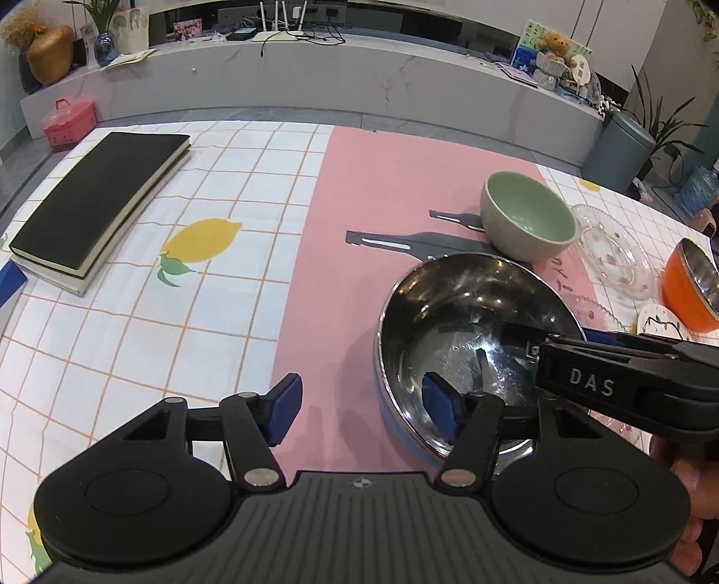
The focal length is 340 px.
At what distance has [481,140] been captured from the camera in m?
1.251

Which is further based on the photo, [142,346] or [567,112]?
[567,112]

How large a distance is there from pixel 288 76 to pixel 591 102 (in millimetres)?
1403

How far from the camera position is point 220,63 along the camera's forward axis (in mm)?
1008

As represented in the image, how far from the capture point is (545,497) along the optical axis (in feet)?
0.159

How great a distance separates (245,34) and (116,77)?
2.133 feet

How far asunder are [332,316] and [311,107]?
127.6 centimetres

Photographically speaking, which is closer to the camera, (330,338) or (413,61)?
(330,338)

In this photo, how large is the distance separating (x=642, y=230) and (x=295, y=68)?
125.5 cm

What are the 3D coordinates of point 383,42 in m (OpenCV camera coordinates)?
(0.093, -1.066, 1.080)

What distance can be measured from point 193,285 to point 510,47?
1.685m

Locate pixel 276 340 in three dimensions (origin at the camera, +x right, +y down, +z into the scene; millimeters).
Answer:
(-59, 26, 226)

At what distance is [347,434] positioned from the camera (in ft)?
0.646

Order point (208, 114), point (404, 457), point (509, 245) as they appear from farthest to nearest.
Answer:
point (208, 114) → point (509, 245) → point (404, 457)

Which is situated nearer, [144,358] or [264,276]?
[144,358]

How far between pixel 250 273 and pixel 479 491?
0.234 m

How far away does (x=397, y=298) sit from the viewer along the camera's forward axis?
7.08 inches

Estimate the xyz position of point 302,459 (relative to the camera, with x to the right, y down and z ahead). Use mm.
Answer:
(-35, 94, 185)

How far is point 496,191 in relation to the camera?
29.1cm

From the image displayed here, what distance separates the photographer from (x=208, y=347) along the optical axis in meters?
0.216

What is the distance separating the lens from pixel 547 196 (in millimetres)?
289

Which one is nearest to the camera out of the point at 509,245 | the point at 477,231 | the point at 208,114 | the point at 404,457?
the point at 404,457

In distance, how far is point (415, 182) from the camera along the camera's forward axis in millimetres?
347
